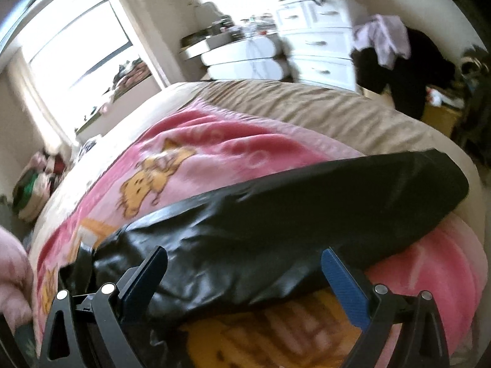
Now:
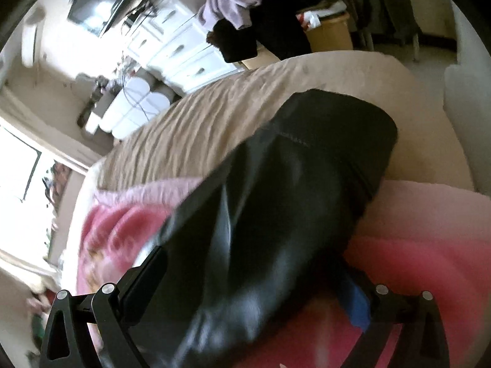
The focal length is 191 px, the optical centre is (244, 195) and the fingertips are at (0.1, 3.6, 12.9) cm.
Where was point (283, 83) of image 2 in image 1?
[420, 137]
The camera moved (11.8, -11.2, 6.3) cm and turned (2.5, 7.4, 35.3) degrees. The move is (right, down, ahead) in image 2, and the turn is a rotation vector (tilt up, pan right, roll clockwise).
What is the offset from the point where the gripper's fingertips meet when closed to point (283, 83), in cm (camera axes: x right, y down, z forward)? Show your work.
In image 1: (420, 137)
Lens distortion: too large to triangulate
Depth by eye ≈ 18.4 cm
Right of the camera ≈ 4.4 cm
Down from the camera ≈ -12.6 cm
Offset = (right, down, depth) - fingertips = (4.4, -12.6, 18.4) - (0.1, 3.6, 12.9) = (4.3, -16.2, 5.5) cm
Between the fingers? no
